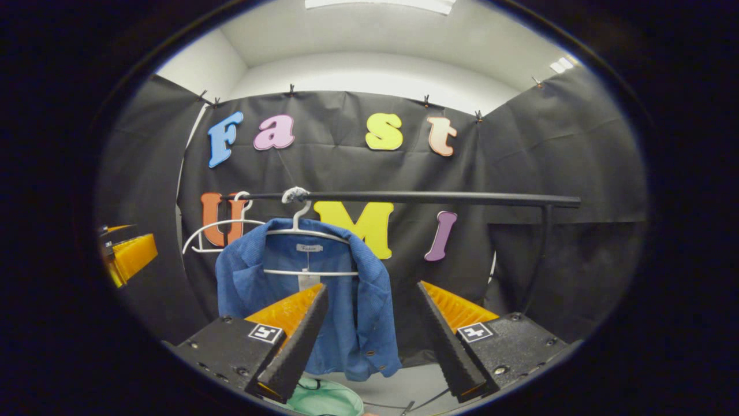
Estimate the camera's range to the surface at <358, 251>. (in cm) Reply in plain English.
Depth: 33.7 centimeters.

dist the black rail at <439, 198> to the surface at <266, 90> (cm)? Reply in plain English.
My estimate is 133.4 centimeters.

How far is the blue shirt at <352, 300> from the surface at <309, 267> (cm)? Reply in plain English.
approx 12.5 centimeters

